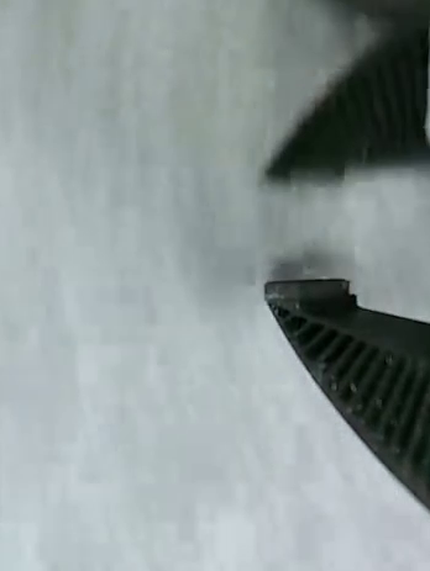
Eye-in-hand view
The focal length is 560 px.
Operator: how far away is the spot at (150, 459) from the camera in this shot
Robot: approx. 12.5 centimetres
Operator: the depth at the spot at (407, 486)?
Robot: approx. 8.9 centimetres
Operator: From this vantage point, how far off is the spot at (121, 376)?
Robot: approx. 12.4 centimetres
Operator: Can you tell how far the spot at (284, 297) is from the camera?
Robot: approx. 12.1 centimetres
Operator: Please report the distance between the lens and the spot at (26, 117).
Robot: approx. 12.0 centimetres
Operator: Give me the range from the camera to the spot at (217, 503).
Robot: approx. 12.8 centimetres
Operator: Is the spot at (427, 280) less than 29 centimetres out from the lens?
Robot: yes
